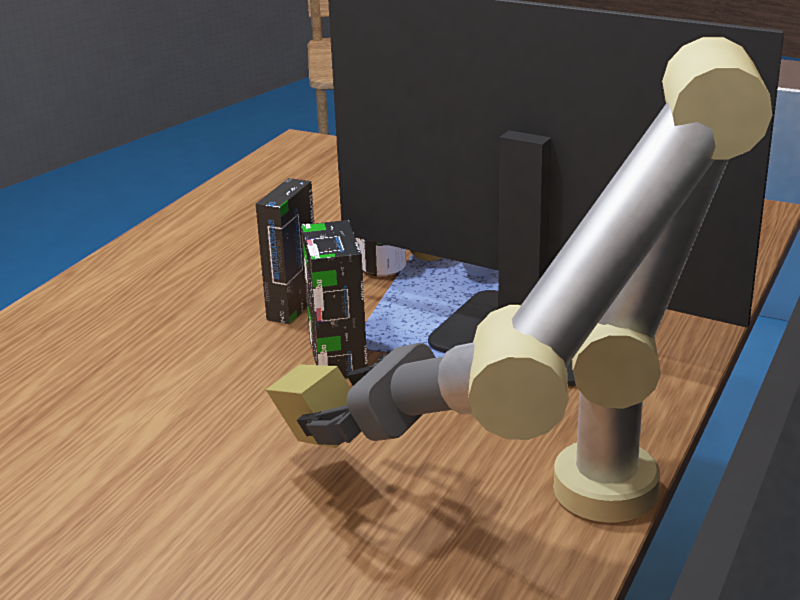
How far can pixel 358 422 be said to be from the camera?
3.778 ft

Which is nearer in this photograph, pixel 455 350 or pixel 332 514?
pixel 455 350

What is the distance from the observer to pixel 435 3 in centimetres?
142.2

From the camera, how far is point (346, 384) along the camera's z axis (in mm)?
1239

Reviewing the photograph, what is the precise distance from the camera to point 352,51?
1512 millimetres

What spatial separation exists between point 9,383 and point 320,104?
1.949m

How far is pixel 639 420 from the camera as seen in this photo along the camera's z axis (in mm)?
1214

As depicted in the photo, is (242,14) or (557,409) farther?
(242,14)

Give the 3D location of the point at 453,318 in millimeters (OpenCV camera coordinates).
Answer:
(70, 24, 1596)

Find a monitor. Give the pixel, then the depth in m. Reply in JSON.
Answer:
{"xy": [524, 139], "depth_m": 1.413}

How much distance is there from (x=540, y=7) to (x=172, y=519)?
0.686m

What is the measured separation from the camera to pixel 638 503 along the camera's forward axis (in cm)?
122.4

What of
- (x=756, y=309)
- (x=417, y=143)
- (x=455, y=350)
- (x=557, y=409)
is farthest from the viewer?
(x=756, y=309)

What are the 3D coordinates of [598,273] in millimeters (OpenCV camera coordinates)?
(167, -22, 1023)

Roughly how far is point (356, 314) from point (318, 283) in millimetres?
64

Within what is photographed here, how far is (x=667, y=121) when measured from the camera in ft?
3.420

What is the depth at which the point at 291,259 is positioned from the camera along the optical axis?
159.4cm

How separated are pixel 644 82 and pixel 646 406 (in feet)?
1.229
